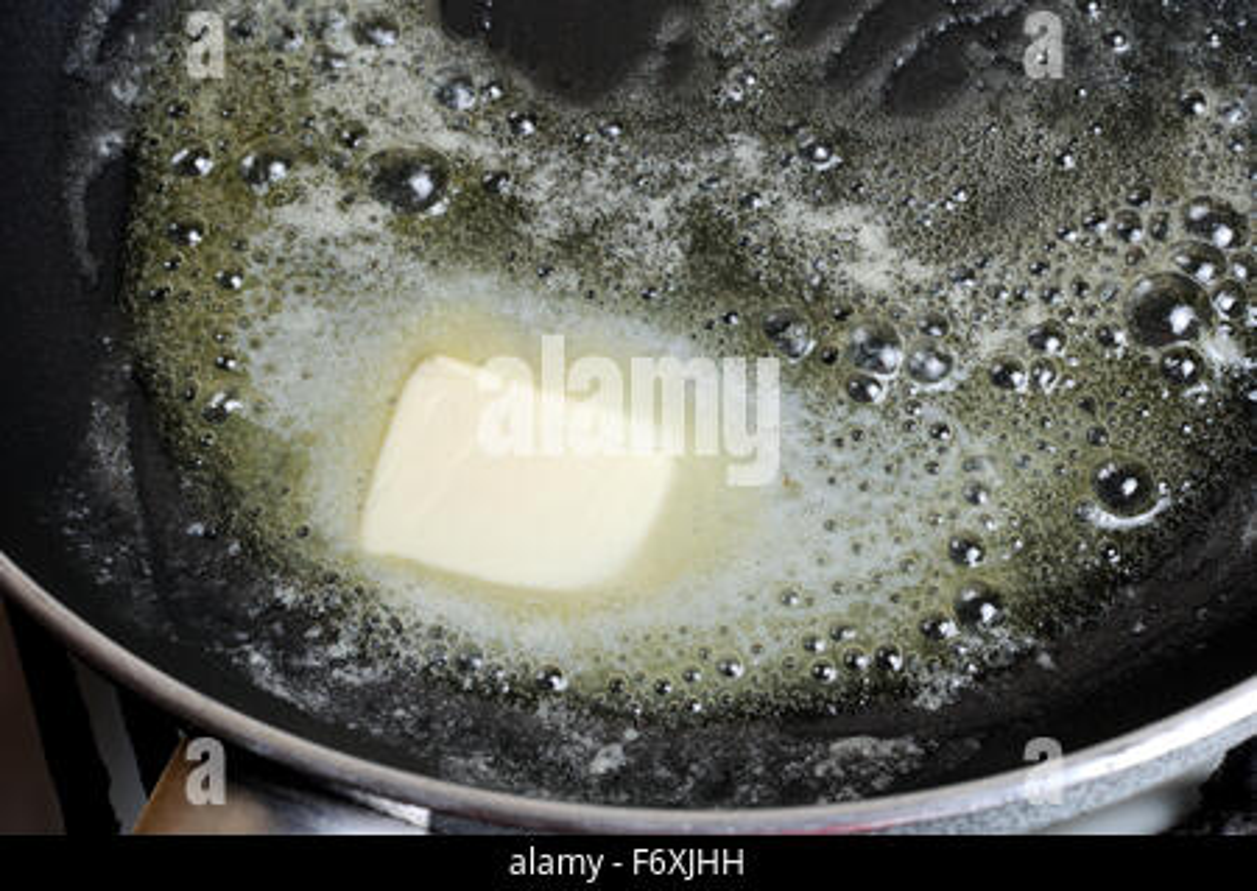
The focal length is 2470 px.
Has the pat of butter got more than 210 millimetres of space between it and the camera?
=> yes
From where this photo was taken, how far away is point x=213, y=29? In mm, please.
=> 400 millimetres
depth of point x=534, y=428
In mm, please.
=> 358 millimetres
Distance from the pat of butter at x=506, y=490 to point x=93, y=462? In mm, please.
=> 63 millimetres
I want to know how far point x=93, y=462 is from the camera. In mm, please.
=> 365 millimetres
Camera-to-point x=1210, y=54 range? In mm, please.
=> 392 millimetres
distance from point x=213, y=29 to point x=534, y=428? In mm, please.
=> 94 millimetres
